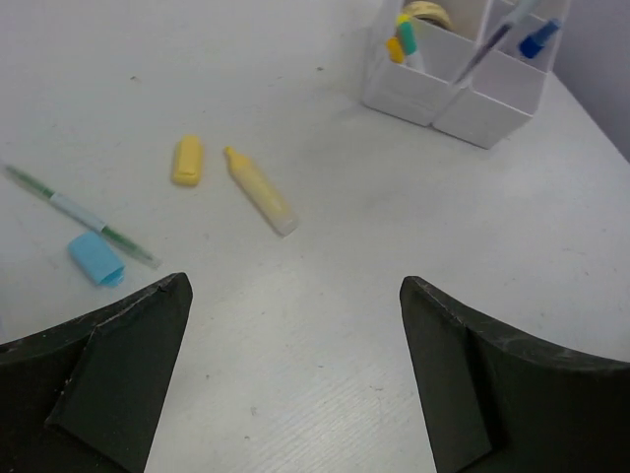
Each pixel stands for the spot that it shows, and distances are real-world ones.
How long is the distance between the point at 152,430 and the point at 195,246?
0.231 metres

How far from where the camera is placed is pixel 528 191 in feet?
1.607

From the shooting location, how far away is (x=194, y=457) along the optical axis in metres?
0.280

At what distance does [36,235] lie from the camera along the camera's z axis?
30.2 cm

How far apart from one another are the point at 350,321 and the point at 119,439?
0.273 metres

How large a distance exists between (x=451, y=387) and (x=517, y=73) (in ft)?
1.503

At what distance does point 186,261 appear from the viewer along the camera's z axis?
329 millimetres

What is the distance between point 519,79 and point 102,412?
514mm

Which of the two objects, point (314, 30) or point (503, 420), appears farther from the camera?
point (314, 30)

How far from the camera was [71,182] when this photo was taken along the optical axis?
32.4 cm

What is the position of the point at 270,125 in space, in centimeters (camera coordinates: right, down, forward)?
(-3.9, -12.0, 40.6)

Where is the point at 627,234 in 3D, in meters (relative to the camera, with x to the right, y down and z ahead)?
(0.433, -0.008, 0.517)

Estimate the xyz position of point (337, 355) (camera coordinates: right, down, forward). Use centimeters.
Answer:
(2.6, 10.1, 34.0)

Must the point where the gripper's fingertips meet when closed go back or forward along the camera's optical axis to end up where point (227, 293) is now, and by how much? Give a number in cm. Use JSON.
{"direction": "forward", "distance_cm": 18.1}

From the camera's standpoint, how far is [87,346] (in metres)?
0.083

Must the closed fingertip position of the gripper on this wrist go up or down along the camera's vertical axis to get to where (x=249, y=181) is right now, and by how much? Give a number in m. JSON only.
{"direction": "up", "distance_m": 0.072}

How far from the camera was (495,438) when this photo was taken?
0.075 metres

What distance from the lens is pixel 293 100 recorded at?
429 mm

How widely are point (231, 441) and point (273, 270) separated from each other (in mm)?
141

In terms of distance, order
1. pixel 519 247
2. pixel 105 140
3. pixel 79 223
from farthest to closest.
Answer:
pixel 519 247
pixel 105 140
pixel 79 223

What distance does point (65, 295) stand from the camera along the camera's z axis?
29.3 cm

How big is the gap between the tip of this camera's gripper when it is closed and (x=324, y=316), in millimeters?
207

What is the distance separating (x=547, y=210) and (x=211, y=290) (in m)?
0.427

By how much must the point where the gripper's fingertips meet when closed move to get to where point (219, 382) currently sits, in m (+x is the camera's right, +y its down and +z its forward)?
(-0.064, 0.095, 0.154)

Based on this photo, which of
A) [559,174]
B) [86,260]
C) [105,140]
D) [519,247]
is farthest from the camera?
[559,174]

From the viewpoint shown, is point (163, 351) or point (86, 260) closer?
point (163, 351)

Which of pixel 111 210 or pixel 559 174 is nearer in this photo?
pixel 111 210
